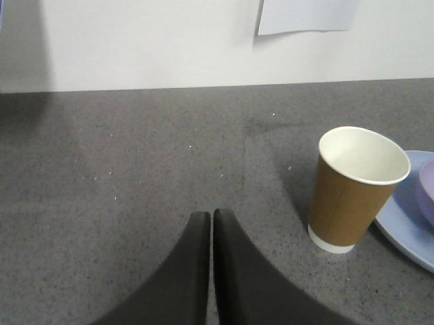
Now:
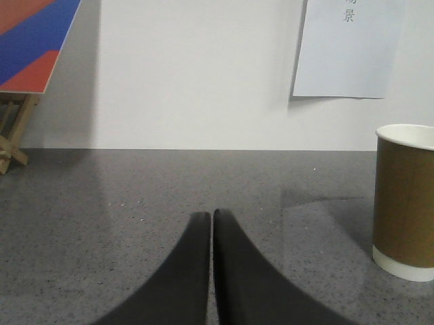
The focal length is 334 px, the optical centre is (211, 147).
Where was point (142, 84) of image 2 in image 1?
[96, 22]
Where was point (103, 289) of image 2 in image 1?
[92, 283]
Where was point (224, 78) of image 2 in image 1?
[185, 14]
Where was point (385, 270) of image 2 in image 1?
[315, 243]
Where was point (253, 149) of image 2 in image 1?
[218, 84]
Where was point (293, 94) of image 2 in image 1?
[258, 33]
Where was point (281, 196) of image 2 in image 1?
[240, 157]
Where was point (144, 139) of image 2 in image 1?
[105, 79]
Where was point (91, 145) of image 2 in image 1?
[50, 88]
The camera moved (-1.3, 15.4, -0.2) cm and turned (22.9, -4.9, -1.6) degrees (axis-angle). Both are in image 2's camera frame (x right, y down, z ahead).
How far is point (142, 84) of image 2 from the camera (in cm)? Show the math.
Same point in image 1: (96, 22)
Lens distortion: small
Without the rotation = (96, 22) rotated by (-22.9, 4.9, 1.6) degrees = (135, 160)
Parallax in y = 160 - 84 = 76 px
Pixels from centre = 160 - 147 = 13 px
Depth = (focal length · move down - pixels from centre · move ahead) / parallax = (334 · 15.4 - 13 · (-0.2)) / 76 = (5143.6 - (-2.6)) / 76 = 5146.2 / 76 = 67.7 cm
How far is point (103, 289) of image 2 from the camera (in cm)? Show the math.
Same point in image 1: (92, 283)
Lens distortion: small
Without the rotation = (92, 283) rotated by (-22.9, 4.9, 1.6) degrees = (86, 468)
Parallax in y = 468 - 289 = 179 px
Pixels from centre = 468 - 147 = 321 px
Depth = (focal length · move down - pixels from centre · move ahead) / parallax = (334 · 15.4 - 321 · (-0.2)) / 179 = (5143.6 - (-64.2)) / 179 = 5207.8 / 179 = 29.1 cm
